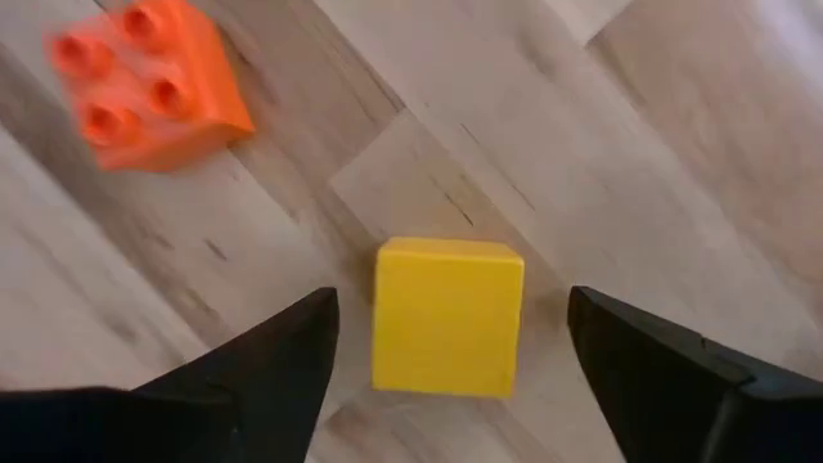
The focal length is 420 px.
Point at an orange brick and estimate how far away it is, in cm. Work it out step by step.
Position in the image: (148, 82)
Edges: (75, 118), (225, 55)
Size in pixels = √((225 - 75)² + (118 - 55)²) = 163 px
Actual size ≈ 3.7 cm
Distance = focal length × actual size / size in pixels = 420 × 3.7 / 163 = 9.5 cm
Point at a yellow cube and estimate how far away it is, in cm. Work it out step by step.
Position in the image: (449, 315)
Edges: (372, 312), (520, 321)
Size in pixels = √((520 - 372)² + (321 - 312)²) = 148 px
Actual size ≈ 3.0 cm
Distance = focal length × actual size / size in pixels = 420 × 3.0 / 148 = 8.5 cm
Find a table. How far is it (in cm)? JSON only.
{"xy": [617, 169], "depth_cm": 11.0}
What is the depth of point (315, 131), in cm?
11.2
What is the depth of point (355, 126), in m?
0.112
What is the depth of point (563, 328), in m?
0.114
